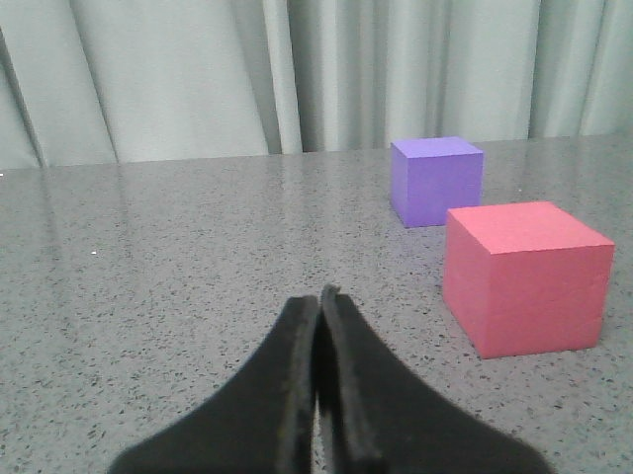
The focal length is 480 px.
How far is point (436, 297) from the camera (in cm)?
29.6
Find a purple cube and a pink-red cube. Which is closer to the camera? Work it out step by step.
Purple cube: pixel (436, 180), depth ≈ 38.4 cm
Pink-red cube: pixel (523, 277), depth ≈ 22.7 cm
Depths: 22.7 < 38.4
Closer: pink-red cube
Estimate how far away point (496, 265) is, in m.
0.22
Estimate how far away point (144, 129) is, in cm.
63.0
